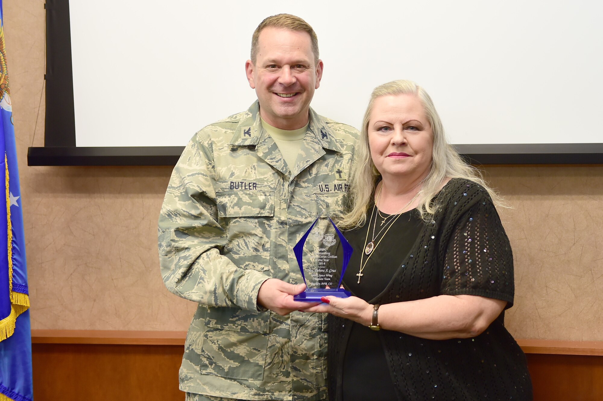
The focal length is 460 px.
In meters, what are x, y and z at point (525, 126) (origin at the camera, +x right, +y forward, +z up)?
(0.99, 2.02, 0.33)

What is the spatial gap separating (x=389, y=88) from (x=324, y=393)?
1.04 metres

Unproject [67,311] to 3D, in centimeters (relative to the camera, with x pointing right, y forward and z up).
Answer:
(-118, 231, -56)

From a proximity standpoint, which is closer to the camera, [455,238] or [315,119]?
[455,238]

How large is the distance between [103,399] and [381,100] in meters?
1.88

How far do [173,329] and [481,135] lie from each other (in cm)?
173

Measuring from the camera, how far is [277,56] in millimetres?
1574

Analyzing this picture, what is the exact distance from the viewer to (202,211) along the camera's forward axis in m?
1.50

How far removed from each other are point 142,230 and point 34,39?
1.08 metres

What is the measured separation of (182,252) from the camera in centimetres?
147

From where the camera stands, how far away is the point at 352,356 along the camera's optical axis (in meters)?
1.34

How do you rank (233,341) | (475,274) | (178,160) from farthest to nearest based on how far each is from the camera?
(178,160)
(233,341)
(475,274)

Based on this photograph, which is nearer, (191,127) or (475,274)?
(475,274)

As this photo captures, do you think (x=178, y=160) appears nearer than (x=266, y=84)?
No

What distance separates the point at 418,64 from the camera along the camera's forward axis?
2.05 metres

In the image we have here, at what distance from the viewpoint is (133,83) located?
218 cm

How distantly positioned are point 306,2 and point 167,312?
1619 millimetres

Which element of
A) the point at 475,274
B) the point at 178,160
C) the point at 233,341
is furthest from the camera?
the point at 178,160

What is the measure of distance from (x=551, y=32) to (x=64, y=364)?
8.86ft

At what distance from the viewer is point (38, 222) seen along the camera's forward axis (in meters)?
2.31

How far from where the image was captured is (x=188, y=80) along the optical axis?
2.16 meters

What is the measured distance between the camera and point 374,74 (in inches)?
82.0

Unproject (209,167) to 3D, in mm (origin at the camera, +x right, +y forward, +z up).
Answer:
(-317, 1579, 116)
